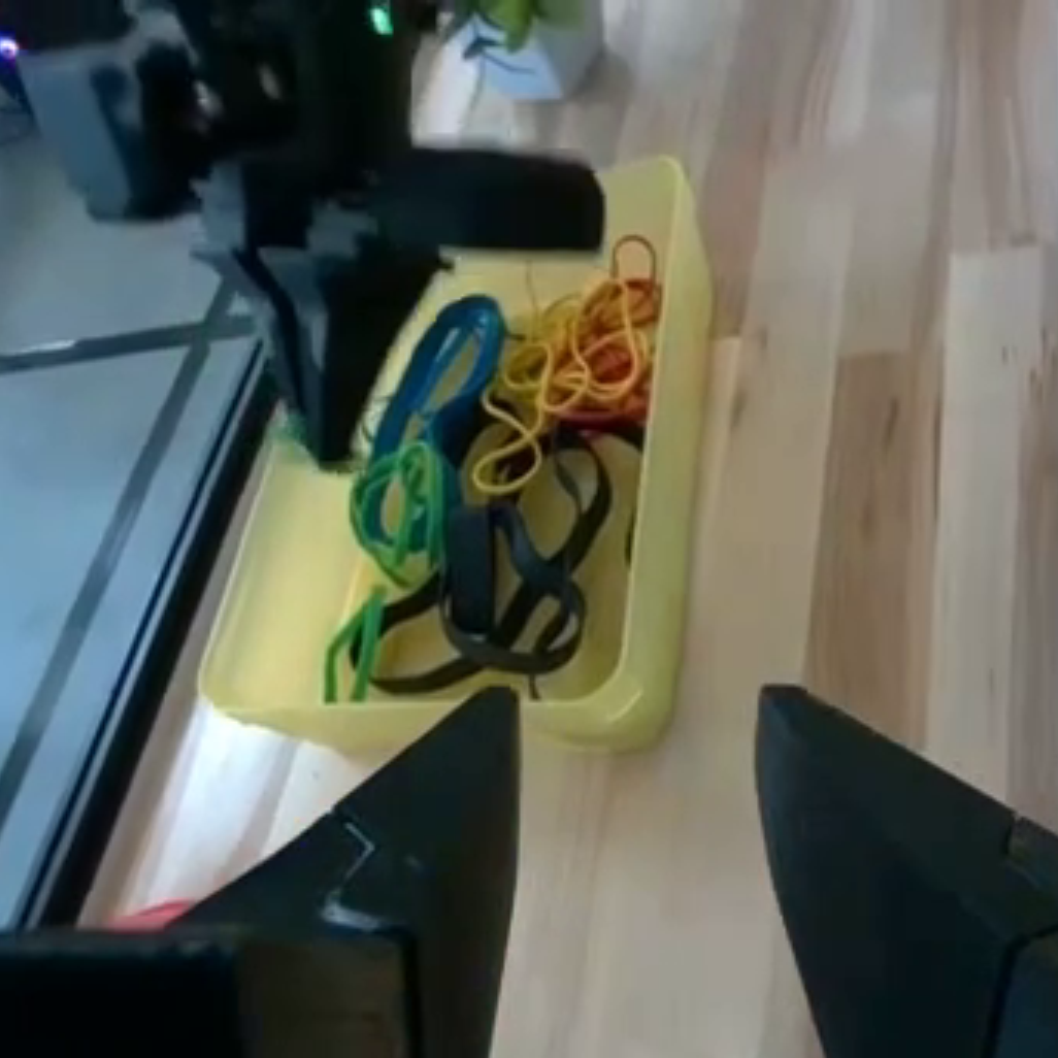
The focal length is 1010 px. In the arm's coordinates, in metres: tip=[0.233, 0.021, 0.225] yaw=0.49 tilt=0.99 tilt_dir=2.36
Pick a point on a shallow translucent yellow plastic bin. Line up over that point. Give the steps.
Shallow translucent yellow plastic bin: pixel (301, 576)
Where the gripper would land: (952, 1038)
Offset right in the picture: about -0.240 m
Offset up in the picture: about 0.204 m
Picture right, in the arm's axes = (cos(yaw), sin(yaw)) = (cos(0.49), sin(0.49)) = (0.882, 0.471)
Picture up, in the arm's axes = (-sin(yaw), cos(yaw)) = (-0.471, 0.882)
Move = offset right * picture right + offset up * picture up = -0.240 * (0.882, 0.471) + 0.204 * (-0.471, 0.882) = (-0.308, 0.067) m
Target = tip + move = (0.233, 0.021) + (-0.308, 0.067) = (-0.075, 0.088) m
Distance to move = sqrt((-0.308)^2 + 0.067^2) = 0.315 m
Lined up to begin with (within 0.02 m)? 0.315 >= 0.02, so no
